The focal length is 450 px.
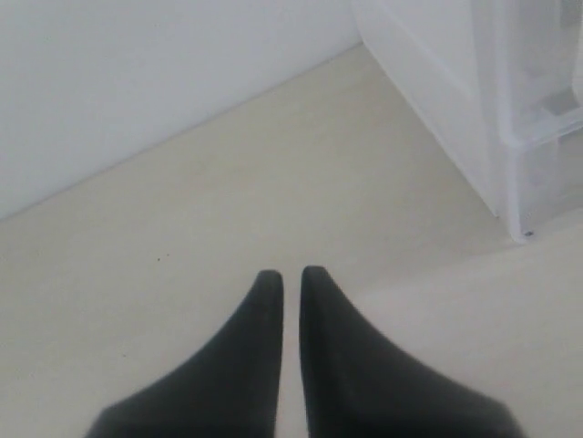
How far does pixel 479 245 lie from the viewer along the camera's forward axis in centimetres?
25.0

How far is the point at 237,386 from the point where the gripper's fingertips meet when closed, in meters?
0.059

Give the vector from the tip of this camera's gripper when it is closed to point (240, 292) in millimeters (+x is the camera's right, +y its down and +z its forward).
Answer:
(-33, 29, 173)

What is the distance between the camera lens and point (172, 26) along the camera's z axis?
36.0 centimetres

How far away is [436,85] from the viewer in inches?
9.79

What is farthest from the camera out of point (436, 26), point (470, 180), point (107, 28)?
point (107, 28)

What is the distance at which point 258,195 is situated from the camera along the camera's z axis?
0.345 meters

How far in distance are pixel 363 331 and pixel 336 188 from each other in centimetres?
23.8

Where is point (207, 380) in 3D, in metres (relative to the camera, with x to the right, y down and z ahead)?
(-0.012, 0.026, 0.064)

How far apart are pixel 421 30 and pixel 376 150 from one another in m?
0.108

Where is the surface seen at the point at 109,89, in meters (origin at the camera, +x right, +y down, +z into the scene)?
(-0.153, -0.093, 0.385)

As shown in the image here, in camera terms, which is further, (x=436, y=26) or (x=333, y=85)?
(x=333, y=85)

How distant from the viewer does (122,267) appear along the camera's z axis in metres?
0.352

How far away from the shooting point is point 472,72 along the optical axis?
0.191 metres

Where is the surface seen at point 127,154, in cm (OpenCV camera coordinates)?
(-15.8, -4.3, 43.7)

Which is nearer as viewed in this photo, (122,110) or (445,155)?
(445,155)

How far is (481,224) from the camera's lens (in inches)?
10.16

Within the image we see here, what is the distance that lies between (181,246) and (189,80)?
5.95 inches

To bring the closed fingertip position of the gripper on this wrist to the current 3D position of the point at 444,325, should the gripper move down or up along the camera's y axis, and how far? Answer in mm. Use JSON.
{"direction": "down", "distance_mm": 32}

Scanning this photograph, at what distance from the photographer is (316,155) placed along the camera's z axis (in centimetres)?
34.9

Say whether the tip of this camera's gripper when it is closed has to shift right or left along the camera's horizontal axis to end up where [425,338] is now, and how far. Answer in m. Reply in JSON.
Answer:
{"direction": "right", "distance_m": 0.068}

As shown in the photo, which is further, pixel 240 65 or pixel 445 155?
pixel 240 65

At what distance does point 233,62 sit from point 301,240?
0.184 meters

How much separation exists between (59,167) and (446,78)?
1.186ft

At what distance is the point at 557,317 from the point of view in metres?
0.212

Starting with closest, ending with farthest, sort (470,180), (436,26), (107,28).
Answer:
(436,26), (470,180), (107,28)

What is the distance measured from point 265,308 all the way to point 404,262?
0.607ft
